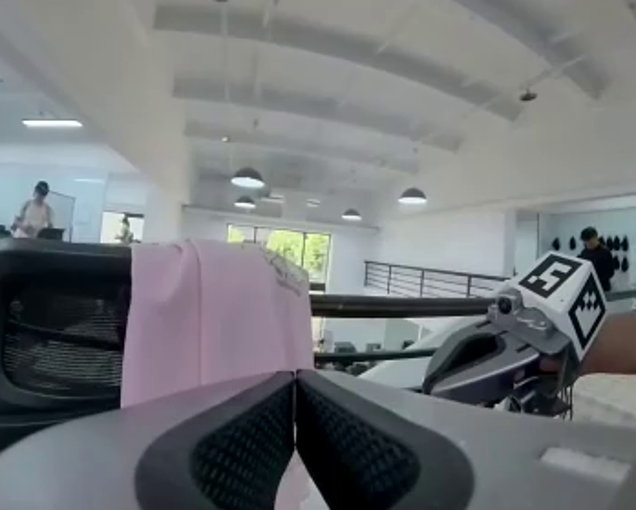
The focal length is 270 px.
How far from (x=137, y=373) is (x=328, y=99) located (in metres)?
4.538

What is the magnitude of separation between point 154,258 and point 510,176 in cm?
543.8

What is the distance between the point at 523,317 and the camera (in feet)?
0.810

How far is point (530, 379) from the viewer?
0.219 meters

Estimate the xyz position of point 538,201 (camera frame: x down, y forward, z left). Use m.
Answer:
(-0.787, 3.820, -3.575)

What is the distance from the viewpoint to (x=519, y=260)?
4.830 meters

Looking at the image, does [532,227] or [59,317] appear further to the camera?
[532,227]

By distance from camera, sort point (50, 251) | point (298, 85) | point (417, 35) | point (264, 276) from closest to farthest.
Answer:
point (50, 251) < point (264, 276) < point (417, 35) < point (298, 85)

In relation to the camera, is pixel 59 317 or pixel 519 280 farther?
pixel 519 280

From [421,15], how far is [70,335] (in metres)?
3.455

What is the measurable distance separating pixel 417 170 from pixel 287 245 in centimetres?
337.0

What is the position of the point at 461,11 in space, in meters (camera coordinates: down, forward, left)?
(-2.280, 1.934, -1.428)

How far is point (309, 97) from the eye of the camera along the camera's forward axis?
12.789 feet

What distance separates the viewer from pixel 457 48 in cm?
257.2

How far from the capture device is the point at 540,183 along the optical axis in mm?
3743

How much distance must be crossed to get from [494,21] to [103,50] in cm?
379.3

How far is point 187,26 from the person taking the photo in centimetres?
235.2

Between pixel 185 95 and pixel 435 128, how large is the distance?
422.6 cm

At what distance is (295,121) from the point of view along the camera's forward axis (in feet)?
14.338

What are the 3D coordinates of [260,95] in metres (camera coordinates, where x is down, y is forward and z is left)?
(-2.470, 3.822, 0.874)

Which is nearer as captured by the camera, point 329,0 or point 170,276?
point 170,276

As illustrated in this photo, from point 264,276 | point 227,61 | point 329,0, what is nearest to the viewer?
point 264,276

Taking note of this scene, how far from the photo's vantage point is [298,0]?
83.93 inches
